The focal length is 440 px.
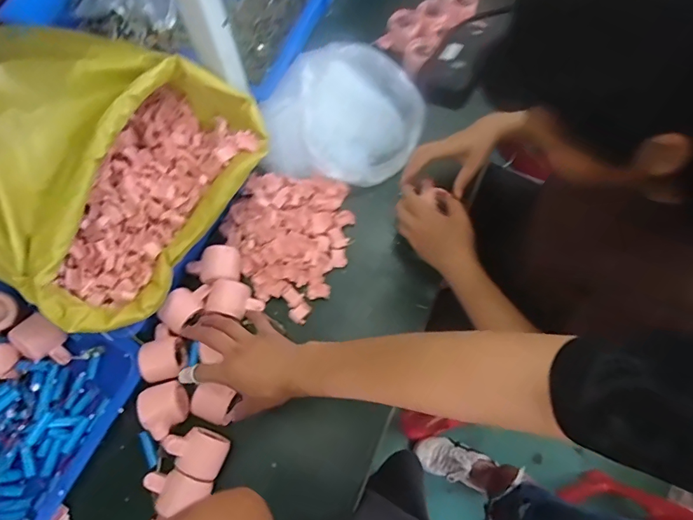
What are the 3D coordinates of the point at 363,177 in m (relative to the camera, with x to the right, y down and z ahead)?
(0.028, -0.137, 0.738)

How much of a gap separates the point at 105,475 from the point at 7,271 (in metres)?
0.295

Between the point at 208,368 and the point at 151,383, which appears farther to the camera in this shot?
the point at 151,383

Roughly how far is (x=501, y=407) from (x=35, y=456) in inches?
23.73

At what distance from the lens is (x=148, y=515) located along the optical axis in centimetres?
58.6

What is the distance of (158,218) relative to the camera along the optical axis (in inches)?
25.48

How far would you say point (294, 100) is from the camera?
0.695 metres

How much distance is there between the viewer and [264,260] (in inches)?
27.15

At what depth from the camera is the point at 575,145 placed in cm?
36.9

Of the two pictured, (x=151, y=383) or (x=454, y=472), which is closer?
(x=151, y=383)

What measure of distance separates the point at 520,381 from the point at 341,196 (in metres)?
0.457

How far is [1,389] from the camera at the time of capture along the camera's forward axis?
0.589 m

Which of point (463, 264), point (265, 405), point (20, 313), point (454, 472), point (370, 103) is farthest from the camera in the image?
point (454, 472)

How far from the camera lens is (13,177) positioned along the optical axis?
51.4 cm

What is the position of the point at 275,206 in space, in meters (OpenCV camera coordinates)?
(-0.114, -0.085, 0.711)

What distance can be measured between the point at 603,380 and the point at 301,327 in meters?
0.459

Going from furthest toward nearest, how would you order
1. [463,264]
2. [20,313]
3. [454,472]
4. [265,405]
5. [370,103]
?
[454,472], [370,103], [20,313], [463,264], [265,405]

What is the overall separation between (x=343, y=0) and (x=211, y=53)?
46.9 centimetres

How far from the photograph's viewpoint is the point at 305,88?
2.284ft

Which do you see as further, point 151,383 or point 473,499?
point 473,499

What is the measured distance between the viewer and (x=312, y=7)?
0.829 m

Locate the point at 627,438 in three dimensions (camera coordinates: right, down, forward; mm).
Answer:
(168, 107, 266)

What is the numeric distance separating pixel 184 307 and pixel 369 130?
1.381 feet
